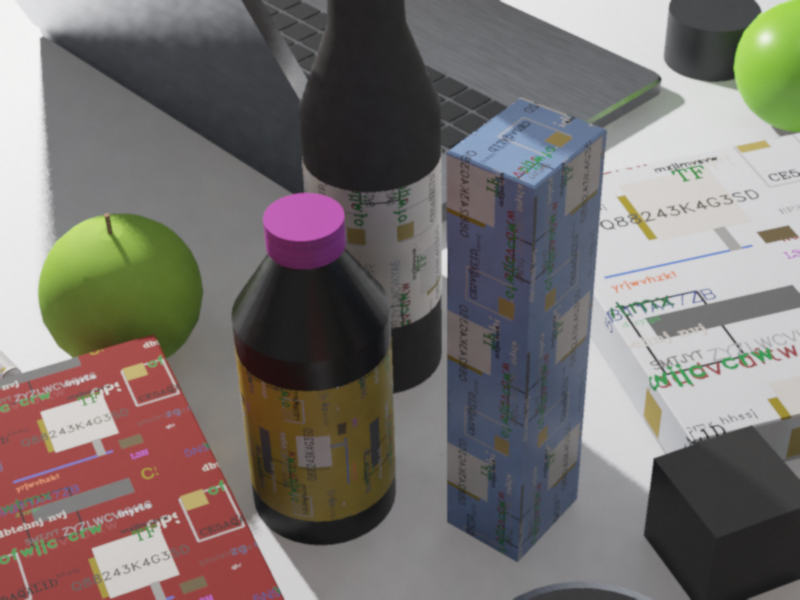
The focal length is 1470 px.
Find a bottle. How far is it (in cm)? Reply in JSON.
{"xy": [315, 379], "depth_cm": 55.2}
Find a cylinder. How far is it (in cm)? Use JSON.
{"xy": [706, 36], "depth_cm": 87.2}
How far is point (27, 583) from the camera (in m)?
0.54
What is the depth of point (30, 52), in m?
0.94
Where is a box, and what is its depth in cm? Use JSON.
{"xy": [519, 320], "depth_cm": 52.2}
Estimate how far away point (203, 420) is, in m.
0.67
